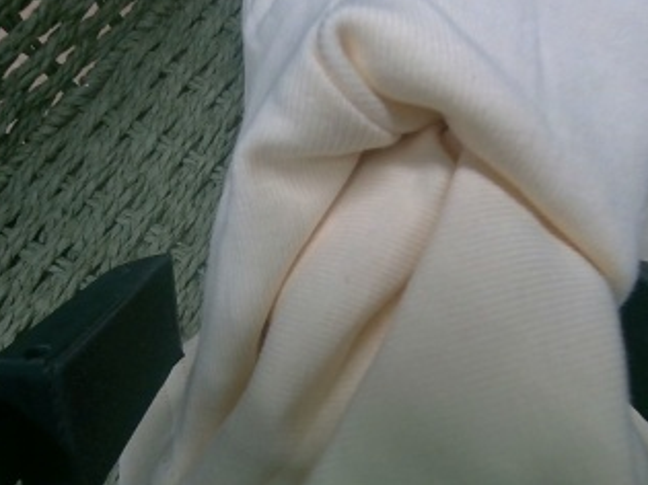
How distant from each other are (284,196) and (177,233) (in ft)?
0.312

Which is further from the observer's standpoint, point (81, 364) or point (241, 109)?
point (241, 109)

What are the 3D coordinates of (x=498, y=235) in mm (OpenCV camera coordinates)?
(20, -1, 50)

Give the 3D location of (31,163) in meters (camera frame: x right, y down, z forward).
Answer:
(-0.097, -0.026, 0.152)

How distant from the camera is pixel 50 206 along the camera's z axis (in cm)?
14.7

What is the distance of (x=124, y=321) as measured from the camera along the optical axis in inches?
2.85

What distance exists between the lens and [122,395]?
0.239ft

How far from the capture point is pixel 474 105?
48mm

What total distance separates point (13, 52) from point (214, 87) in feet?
0.189

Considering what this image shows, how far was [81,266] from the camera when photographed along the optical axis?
0.141 meters

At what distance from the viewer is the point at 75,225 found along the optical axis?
14.5 centimetres

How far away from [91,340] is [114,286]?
0.014 meters

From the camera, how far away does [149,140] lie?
152 mm

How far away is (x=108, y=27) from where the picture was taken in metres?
0.156

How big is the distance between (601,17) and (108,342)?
80 millimetres

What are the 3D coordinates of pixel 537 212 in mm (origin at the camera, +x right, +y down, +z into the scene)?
(23, -3, 46)

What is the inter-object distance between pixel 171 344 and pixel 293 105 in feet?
0.194

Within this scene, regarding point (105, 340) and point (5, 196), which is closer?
point (105, 340)

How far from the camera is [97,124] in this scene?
0.156 m

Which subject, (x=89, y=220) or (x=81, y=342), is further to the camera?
(x=89, y=220)

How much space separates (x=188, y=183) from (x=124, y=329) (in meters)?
0.083
